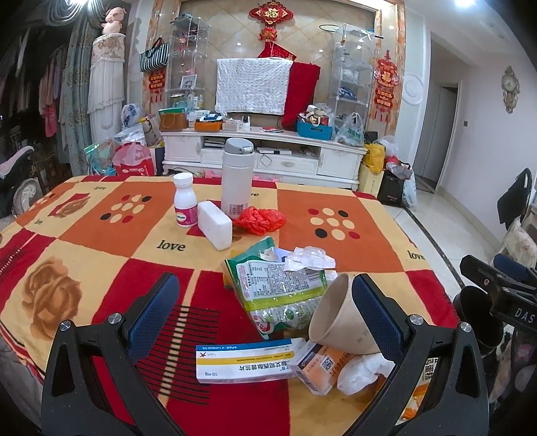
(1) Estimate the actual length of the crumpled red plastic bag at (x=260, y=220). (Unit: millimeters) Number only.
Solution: 93
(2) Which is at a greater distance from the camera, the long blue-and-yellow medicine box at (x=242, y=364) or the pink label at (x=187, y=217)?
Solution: pink label
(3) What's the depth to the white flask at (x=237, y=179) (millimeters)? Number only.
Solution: 398
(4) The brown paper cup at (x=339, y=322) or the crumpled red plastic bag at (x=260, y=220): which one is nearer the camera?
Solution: brown paper cup
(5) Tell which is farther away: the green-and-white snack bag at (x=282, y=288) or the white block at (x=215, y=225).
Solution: white block
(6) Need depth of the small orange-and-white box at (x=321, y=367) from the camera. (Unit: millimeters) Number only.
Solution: 165
